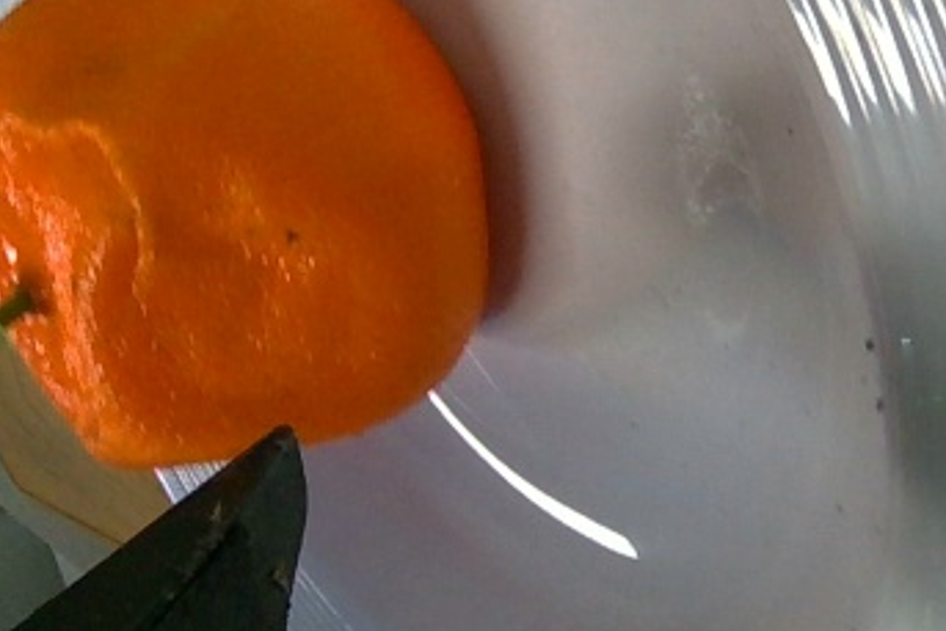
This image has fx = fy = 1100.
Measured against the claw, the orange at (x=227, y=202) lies left.
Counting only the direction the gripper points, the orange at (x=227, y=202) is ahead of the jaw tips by 3.0 cm.
